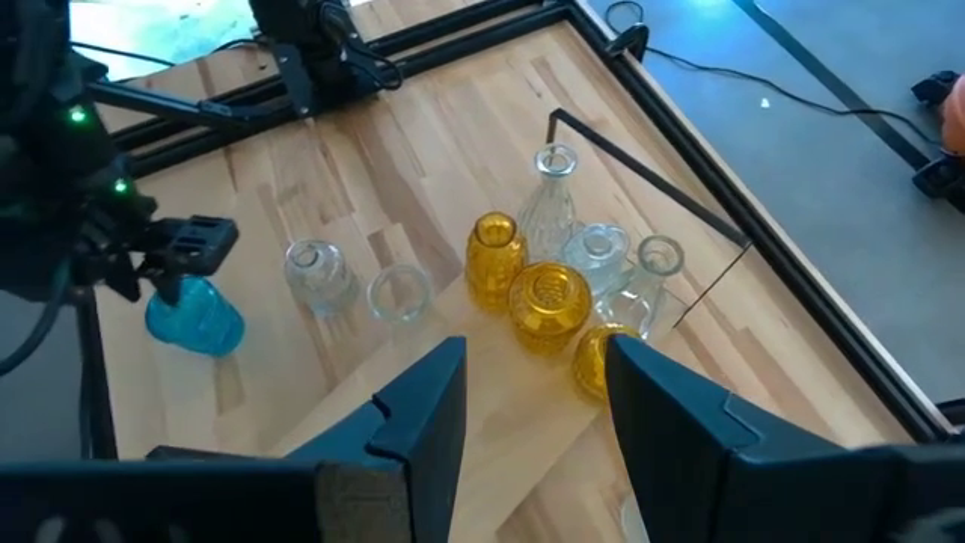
Taken left-right from the claw, the amber vase seen at column 498, row 242 is located 0.6 cm to the left.
The axial distance from the jaws to the yellow vase seen at column 551, row 300 is 27.8 cm.
Measured against the claw, the yellow vase seen at column 551, row 300 lies right.
Measured along the approach axis, the fingertips are short of the amber vase seen at column 498, row 242 by 30.9 cm.
